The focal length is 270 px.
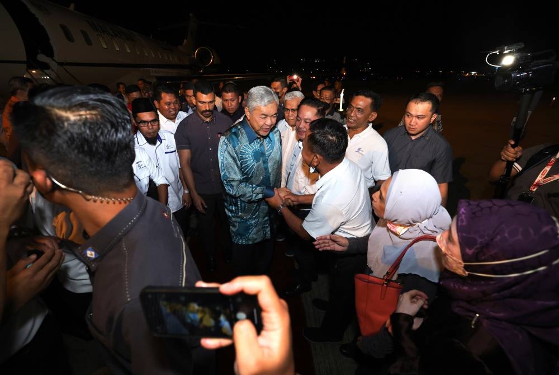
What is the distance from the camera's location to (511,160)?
2922mm

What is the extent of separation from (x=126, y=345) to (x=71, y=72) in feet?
36.4

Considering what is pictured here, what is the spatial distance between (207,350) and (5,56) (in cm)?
992

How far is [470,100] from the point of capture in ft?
63.6

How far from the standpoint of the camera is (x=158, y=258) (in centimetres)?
106

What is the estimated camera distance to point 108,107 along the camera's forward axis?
3.47 ft

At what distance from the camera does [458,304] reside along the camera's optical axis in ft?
4.36

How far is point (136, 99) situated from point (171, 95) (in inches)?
40.2

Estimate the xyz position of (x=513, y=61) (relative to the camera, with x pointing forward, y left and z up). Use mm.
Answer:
(2566, -2247, 1206)

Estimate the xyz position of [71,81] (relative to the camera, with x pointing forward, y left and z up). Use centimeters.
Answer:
(910, 709, 359)

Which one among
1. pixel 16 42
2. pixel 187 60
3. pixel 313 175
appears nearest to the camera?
pixel 313 175

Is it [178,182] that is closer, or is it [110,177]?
[110,177]

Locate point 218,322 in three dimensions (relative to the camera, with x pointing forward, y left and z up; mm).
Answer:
(749, 172, -378)

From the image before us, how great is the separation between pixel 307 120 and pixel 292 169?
2.19ft

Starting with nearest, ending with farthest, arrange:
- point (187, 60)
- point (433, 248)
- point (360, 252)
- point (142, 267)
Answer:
point (142, 267)
point (433, 248)
point (360, 252)
point (187, 60)

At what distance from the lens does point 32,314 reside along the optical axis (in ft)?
5.21

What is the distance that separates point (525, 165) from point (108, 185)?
369 centimetres

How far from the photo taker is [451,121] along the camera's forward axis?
40.5 feet

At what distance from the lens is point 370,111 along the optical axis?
3.72 metres

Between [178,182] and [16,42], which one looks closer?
[178,182]

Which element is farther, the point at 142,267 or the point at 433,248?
the point at 433,248

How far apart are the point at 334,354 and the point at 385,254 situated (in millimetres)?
1509

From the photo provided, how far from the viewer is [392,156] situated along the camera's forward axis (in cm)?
376
